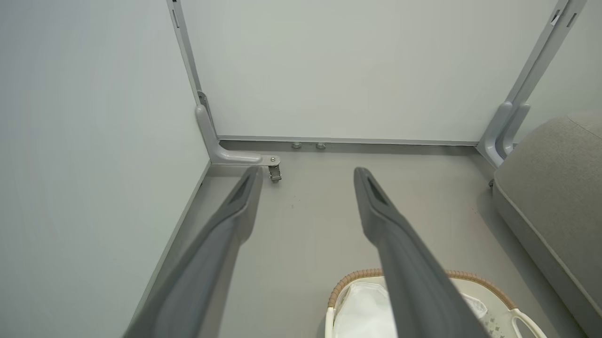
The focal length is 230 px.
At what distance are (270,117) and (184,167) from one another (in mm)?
310

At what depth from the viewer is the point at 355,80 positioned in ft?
2.18

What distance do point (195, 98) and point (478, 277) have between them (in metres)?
0.69

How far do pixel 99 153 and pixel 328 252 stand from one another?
1.603ft

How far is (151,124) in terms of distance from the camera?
16.17 inches

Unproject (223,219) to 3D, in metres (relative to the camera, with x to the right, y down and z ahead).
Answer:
(-0.027, 0.020, 0.078)

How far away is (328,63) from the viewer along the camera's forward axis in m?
0.64

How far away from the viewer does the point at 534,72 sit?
0.65 metres

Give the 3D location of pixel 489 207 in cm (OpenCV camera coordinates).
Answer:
(56.2, 14.0, 67.4)

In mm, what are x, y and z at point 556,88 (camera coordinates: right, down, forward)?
(798, -228, 680)

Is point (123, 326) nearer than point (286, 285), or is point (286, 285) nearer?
point (123, 326)

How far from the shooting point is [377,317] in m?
0.40

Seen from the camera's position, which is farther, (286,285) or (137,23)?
(286,285)

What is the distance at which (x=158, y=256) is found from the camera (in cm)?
44.6

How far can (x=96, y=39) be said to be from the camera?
0.28 meters

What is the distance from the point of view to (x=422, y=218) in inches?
25.15

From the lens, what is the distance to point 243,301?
1.563ft

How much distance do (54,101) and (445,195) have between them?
0.87 m

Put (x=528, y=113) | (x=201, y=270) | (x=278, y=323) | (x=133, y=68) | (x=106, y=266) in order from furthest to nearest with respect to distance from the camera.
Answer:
(x=528, y=113), (x=278, y=323), (x=133, y=68), (x=106, y=266), (x=201, y=270)

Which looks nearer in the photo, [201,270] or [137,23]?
[201,270]

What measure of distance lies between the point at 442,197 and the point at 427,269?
756mm

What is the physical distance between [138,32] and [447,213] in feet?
2.71

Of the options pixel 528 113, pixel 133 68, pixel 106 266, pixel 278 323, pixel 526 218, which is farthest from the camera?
pixel 528 113
